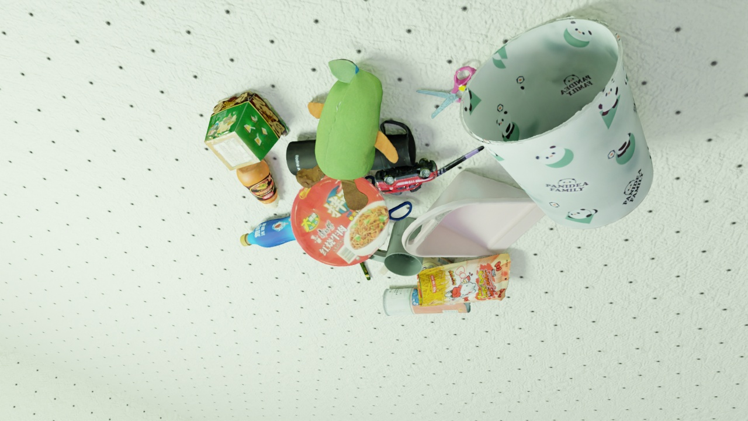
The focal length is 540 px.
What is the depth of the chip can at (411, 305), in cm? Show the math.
Edges: (383, 307), (469, 303)
Physical size across the view ≈ 21.8 cm
Apparent size = √((469 - 383)² + (307 - 303)²) = 86 px
Depth = focal length · physical size / apparent size = 540 · 21.8 / 86 = 136.9 cm
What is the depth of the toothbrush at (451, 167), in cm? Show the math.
Edges: (410, 190), (483, 146)
Physical size across the view ≈ 16.6 cm
Apparent size = √((483 - 410)² + (190 - 146)²) = 85 px
Depth = focal length · physical size / apparent size = 540 · 16.6 / 85 = 105.5 cm
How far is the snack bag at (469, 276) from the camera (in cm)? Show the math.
Edges: (418, 283), (509, 275)
Physical size across the view ≈ 20.5 cm
Apparent size = √((509 - 418)² + (283 - 275)²) = 91 px
Depth = focal length · physical size / apparent size = 540 · 20.5 / 91 = 121.6 cm
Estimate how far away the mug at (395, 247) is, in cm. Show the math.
Edges: (407, 217), (407, 276)
Physical size across the view ≈ 13.0 cm
Apparent size = 276 - 217 = 59 px
Depth = focal length · physical size / apparent size = 540 · 13.0 / 59 = 119.0 cm
